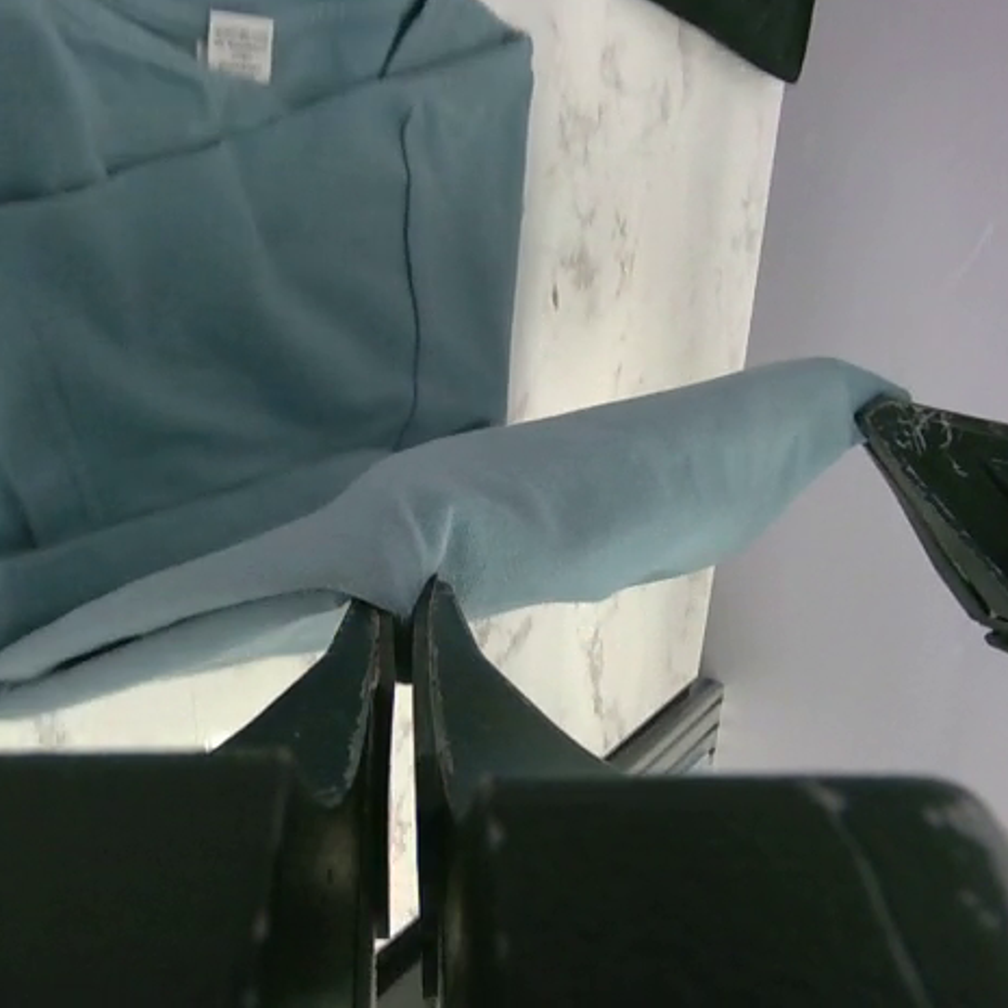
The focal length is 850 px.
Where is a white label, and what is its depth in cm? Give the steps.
Location: (241, 37)
Endpoints: (236, 75), (244, 15)
Apparent span = sqrt((244 - 236)**2 + (75 - 15)**2) = 61 px
True span ~ 2.0 cm
Depth = focal length * true span / apparent span = 850 * 2.0 / 61 = 27.9 cm
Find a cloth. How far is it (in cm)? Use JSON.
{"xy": [753, 9], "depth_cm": 50.3}
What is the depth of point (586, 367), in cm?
49.9
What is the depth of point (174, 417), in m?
0.298
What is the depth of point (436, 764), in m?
0.072
